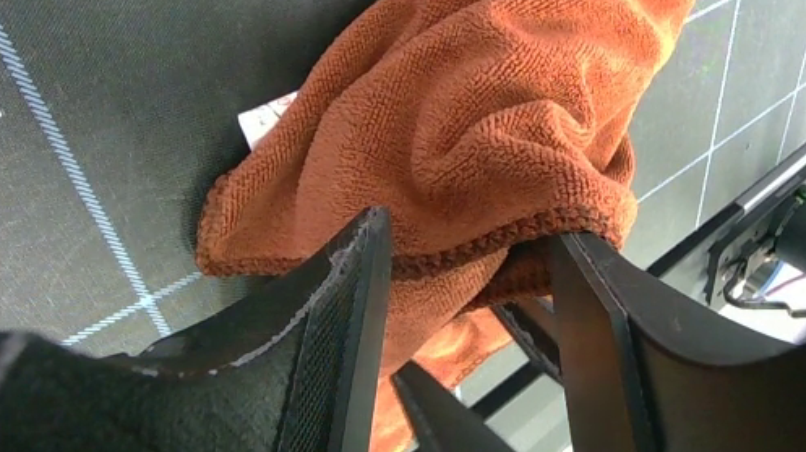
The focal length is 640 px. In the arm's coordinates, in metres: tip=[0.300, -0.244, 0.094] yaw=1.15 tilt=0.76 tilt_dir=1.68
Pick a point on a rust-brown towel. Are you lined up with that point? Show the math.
Rust-brown towel: pixel (469, 109)
Spot straight below the gripper: (461, 213)
Offset right in the picture ~ 0.021 m
Offset up in the picture ~ 0.013 m
Picture right, in the arm's axes = (cos(yaw), sin(yaw)) = (cos(1.15), sin(1.15)) = (0.408, 0.913)
Picture up, in the arm's axes = (-sin(yaw), cos(yaw)) = (-0.913, 0.408)
Move = offset right * picture right + offset up * picture up = 0.021 * (0.408, 0.913) + 0.013 * (-0.913, 0.408) = (-0.003, 0.024) m
Goal = tip + move = (0.300, -0.244) + (-0.003, 0.024) = (0.297, -0.220) m
Distance to move = sqrt((-0.003)**2 + 0.024**2) = 0.024 m
Lined up (within 0.02 m)? 0.024 >= 0.02, so no
